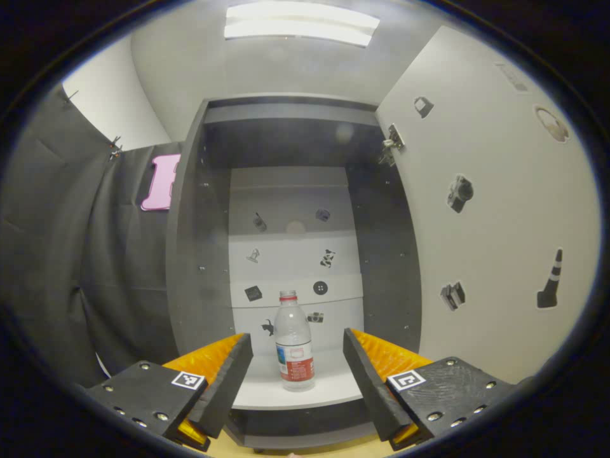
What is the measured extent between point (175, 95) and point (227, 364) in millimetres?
2581

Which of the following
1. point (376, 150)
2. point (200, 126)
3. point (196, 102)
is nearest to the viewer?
point (200, 126)

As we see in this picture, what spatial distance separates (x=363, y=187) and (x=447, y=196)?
12.36 inches

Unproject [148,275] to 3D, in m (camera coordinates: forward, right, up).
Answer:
(0.587, -0.596, -0.202)

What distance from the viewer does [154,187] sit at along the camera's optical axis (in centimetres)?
71.7

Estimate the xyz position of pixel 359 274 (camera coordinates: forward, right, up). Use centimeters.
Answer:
(55.2, 15.6, -14.7)

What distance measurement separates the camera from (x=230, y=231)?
21.39 inches

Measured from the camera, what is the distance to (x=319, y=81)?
1.54m

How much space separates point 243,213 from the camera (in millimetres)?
566

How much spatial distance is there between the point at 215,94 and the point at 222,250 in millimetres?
2179

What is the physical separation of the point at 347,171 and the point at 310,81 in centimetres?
174.4

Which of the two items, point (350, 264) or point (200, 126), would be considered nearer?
point (200, 126)

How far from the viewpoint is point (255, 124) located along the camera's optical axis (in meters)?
0.36

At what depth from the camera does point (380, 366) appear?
0.09 m

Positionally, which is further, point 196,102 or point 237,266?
point 196,102

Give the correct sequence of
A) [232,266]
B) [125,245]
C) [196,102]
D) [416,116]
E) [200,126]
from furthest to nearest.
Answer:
[196,102] > [125,245] > [232,266] > [200,126] > [416,116]

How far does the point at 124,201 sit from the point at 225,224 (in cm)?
65.0

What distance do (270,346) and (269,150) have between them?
1.984ft

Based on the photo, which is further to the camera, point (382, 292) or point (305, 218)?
point (305, 218)

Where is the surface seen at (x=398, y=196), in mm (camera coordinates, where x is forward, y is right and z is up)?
(363, 183, 71)

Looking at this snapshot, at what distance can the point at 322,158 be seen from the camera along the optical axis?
0.57 metres

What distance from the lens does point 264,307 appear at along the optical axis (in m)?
0.49

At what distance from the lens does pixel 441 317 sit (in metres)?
0.22
